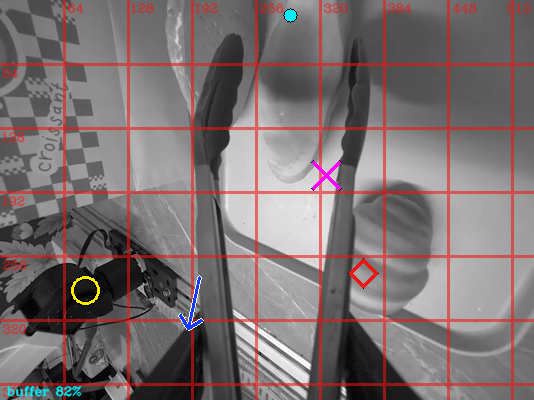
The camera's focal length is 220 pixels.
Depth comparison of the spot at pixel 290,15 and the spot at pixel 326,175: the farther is the spot at pixel 326,175.
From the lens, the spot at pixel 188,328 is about 78 mm away.
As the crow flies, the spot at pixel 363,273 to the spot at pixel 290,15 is 161 mm.
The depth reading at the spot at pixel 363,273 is 148 mm.
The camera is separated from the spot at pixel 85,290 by 333 mm.
